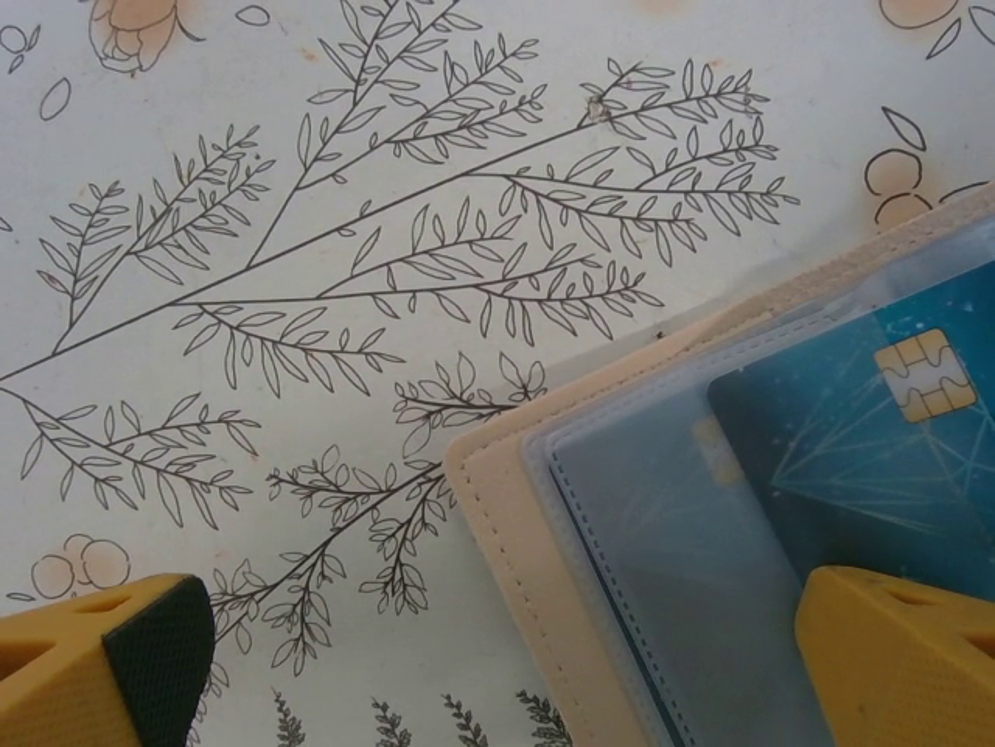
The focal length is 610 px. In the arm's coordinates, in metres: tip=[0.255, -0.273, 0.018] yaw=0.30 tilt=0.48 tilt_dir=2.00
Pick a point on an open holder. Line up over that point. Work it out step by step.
Open holder: pixel (506, 529)
Spot straight below the gripper: (508, 579)
Error right in the picture ≈ 0.001 m
Error up in the picture ≈ 0.009 m
Picture right, in the arm's axes = (cos(yaw), sin(yaw)) = (cos(0.30), sin(0.30)) = (0.955, 0.296)
Picture up, in the arm's axes = (-sin(yaw), cos(yaw)) = (-0.296, 0.955)
Move = error right * picture right + error up * picture up = 0.001 * (0.955, 0.296) + 0.009 * (-0.296, 0.955) = (-0.002, 0.009) m
Goal = tip + move = (0.255, -0.273) + (-0.002, 0.009) = (0.253, -0.264) m
Length of the move = sqrt((-0.002)^2 + 0.009^2) = 0.009 m
Lined up to begin with (within 0.02 m)? 0.009 < 0.02, so yes
